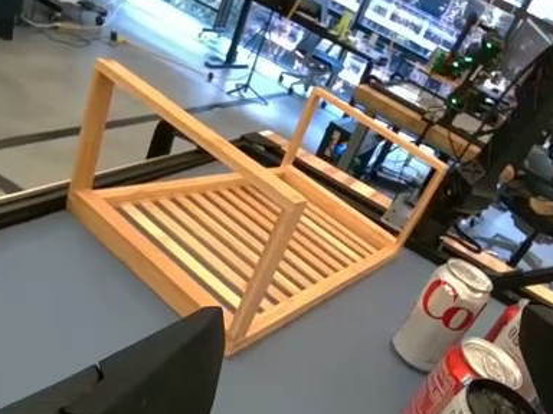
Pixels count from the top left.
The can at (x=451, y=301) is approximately 6 centimeters in width.
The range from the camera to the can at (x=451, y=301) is 47 centimeters.
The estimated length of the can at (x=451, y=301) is 13 centimeters.
